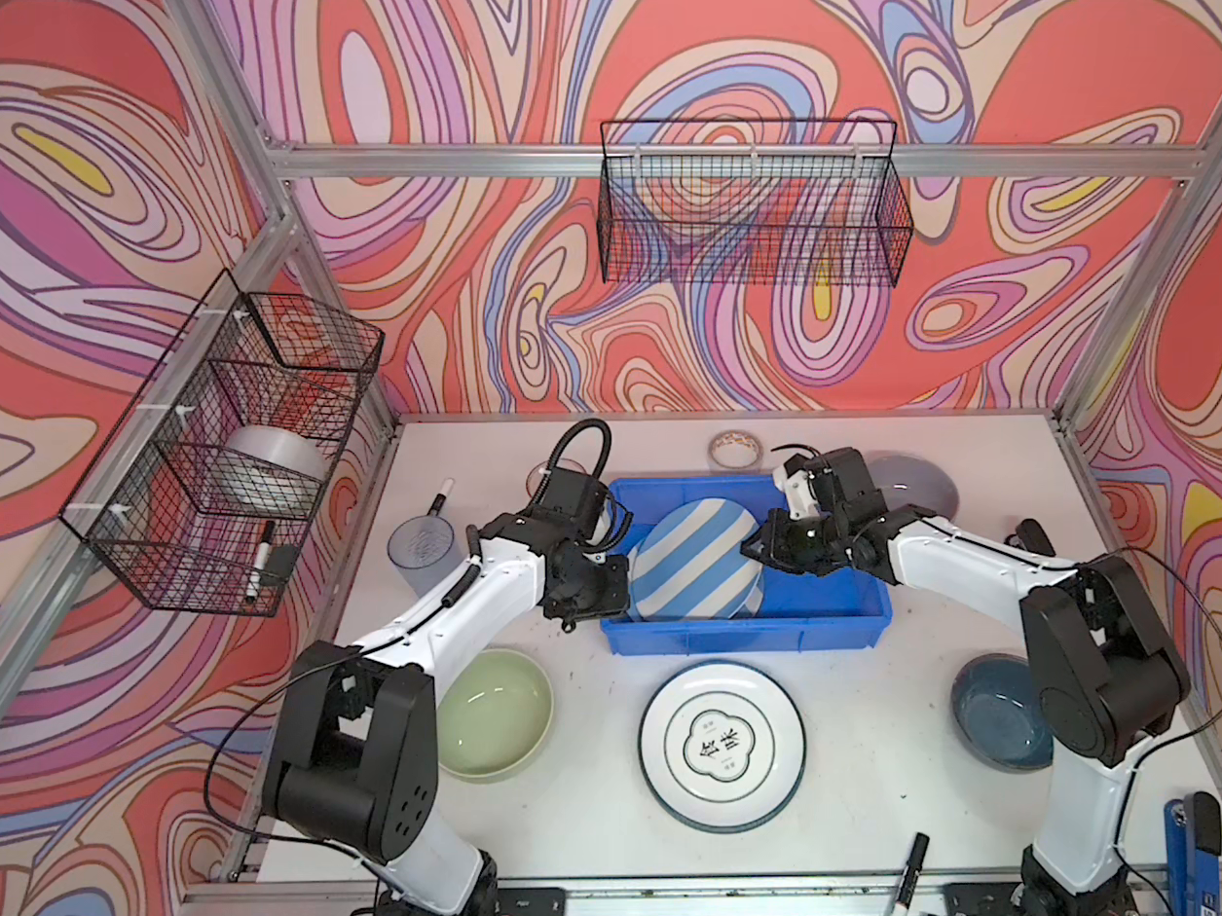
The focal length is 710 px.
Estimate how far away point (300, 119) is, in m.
0.893
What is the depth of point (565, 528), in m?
0.668
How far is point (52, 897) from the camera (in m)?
0.607
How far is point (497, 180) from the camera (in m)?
0.973
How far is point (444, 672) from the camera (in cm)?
50.8
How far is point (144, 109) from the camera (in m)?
0.737
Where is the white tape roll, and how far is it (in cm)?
(277, 468), 70.4 cm
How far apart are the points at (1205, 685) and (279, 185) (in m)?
1.381
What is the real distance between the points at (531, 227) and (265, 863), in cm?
85.5
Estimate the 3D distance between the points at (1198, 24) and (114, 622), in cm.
134.1
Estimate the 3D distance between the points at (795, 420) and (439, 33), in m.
0.769
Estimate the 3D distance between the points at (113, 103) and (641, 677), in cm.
83.0
